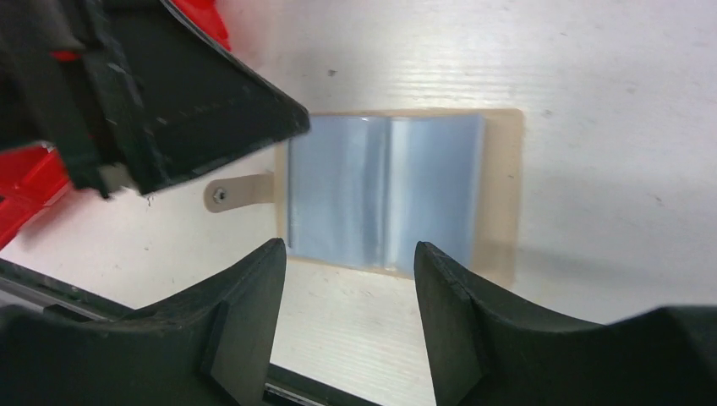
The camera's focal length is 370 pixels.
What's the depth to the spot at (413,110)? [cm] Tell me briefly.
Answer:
The spot at (413,110) is at a depth of 22.3 cm.
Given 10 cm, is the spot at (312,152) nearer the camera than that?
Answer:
no
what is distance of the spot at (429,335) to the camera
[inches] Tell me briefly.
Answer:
In this image, the depth of the spot at (429,335) is roughly 4.7 in.
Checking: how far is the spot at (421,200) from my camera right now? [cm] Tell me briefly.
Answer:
The estimated depth of the spot at (421,200) from the camera is 22.7 cm.
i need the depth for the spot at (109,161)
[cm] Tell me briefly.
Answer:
From the lens, the spot at (109,161) is about 12.4 cm away.
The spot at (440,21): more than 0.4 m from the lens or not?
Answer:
no
